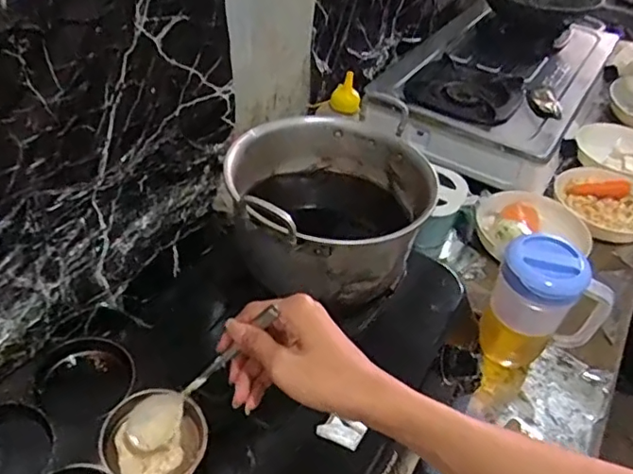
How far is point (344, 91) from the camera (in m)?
0.801
